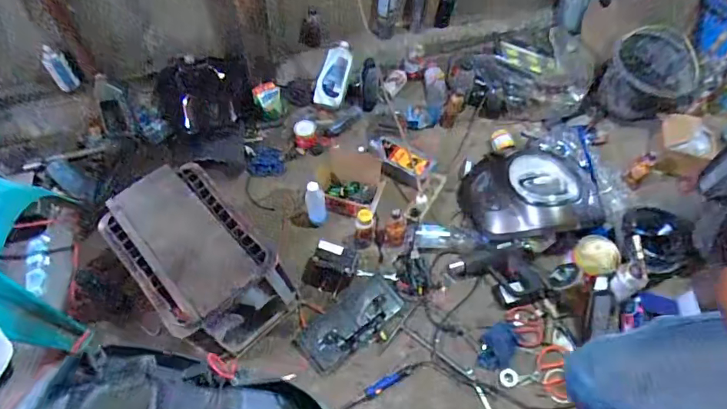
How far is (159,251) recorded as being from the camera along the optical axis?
102.7 cm

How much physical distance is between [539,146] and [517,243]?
1.347 feet

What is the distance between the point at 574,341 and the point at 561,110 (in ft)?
2.682

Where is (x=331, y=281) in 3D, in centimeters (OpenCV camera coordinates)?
(-8.8, 21.4, 125.0)

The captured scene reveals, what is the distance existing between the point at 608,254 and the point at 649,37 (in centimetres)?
84.9

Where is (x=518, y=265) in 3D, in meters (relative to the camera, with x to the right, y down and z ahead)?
(0.424, 0.167, 1.236)

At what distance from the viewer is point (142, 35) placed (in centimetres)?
142.3

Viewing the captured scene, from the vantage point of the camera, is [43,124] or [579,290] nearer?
[579,290]

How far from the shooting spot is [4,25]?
1.362m

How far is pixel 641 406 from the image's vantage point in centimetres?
61.6

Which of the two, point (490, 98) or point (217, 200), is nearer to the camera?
point (217, 200)

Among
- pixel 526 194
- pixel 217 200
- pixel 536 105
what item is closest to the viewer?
pixel 217 200

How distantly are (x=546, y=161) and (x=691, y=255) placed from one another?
17.69 inches

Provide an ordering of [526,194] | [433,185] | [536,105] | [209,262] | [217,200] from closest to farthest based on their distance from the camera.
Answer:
[209,262]
[217,200]
[526,194]
[433,185]
[536,105]

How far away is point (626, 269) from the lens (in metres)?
1.108

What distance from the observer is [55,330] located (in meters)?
1.107

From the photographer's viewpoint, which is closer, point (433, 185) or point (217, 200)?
point (217, 200)

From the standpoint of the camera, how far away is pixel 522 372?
1131 millimetres

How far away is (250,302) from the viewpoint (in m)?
1.040

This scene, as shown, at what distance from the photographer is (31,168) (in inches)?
60.86

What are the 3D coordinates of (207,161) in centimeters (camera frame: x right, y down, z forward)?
(-50.5, -14.0, 145.7)

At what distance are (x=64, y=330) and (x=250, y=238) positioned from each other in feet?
1.753

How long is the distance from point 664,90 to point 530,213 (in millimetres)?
736
